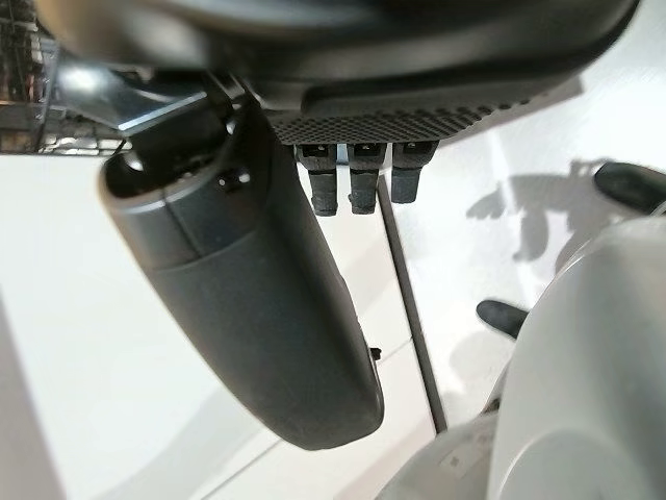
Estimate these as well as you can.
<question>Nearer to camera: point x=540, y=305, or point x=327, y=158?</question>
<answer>Checking point x=540, y=305 against point x=327, y=158, the one with less depth is point x=540, y=305.</answer>
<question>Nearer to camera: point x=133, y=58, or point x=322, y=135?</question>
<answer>Checking point x=133, y=58 against point x=322, y=135, the one with less depth is point x=133, y=58.</answer>
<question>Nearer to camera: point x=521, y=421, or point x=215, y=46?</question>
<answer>Checking point x=521, y=421 against point x=215, y=46, the one with less depth is point x=215, y=46.</answer>
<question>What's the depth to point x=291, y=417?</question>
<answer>The photo places point x=291, y=417 at a depth of 8.6 cm.</answer>
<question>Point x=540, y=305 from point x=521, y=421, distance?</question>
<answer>The actual distance between point x=540, y=305 and point x=521, y=421 is close to 4.2 cm.</answer>
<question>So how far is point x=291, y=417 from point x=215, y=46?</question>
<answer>distance from point x=291, y=417 to point x=215, y=46 is roughly 8.5 cm</answer>
